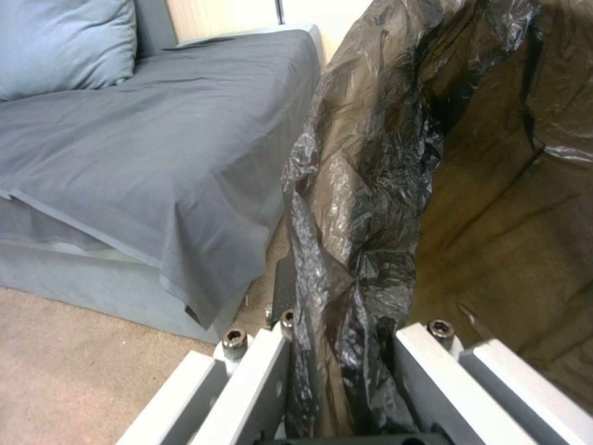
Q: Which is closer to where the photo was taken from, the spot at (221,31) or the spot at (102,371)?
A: spot at (102,371)
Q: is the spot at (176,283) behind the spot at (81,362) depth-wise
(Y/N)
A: N.
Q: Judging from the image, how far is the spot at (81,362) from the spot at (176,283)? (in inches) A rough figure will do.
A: 15
